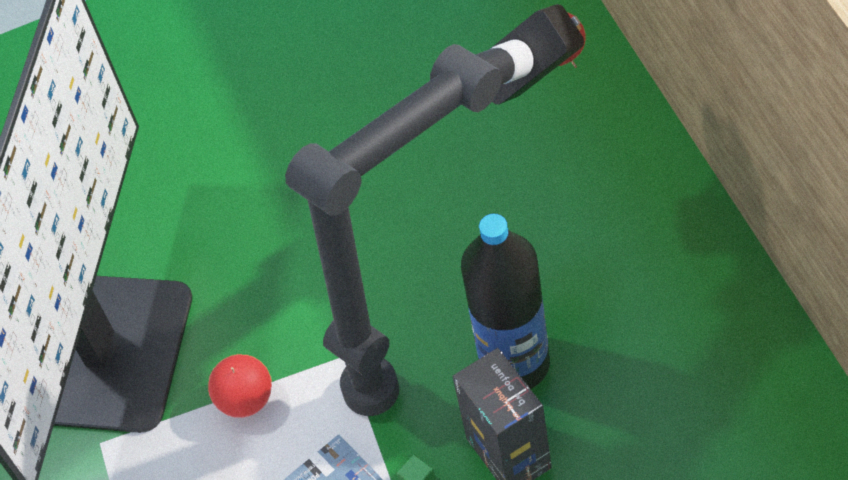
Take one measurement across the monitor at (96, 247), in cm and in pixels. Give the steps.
Actual span ≈ 50.1 cm
Edges: (96, 27), (96, 428)
Span in the image = 428 - 27 = 401 px
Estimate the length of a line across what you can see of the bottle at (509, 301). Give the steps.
Actual span ≈ 8.7 cm
Edges: (468, 307), (542, 297)
Span in the image = √((542 - 468)² + (307 - 297)²) = 75 px
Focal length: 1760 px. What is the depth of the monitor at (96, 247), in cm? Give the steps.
Depth = focal length × actual span / span in the image = 1760 × 50.1 / 401 = 219.9 cm
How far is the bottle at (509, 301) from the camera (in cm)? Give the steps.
Depth = focal length × actual span / span in the image = 1760 × 8.7 / 75 = 204.2 cm
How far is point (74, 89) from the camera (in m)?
2.071
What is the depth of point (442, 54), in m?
1.922
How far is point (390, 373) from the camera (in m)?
2.168
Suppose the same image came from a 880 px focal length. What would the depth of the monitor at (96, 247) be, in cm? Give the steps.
Depth = focal length × actual span / span in the image = 880 × 50.1 / 401 = 109.9 cm
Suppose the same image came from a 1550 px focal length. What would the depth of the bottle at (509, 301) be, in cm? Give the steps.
Depth = focal length × actual span / span in the image = 1550 × 8.7 / 75 = 179.8 cm
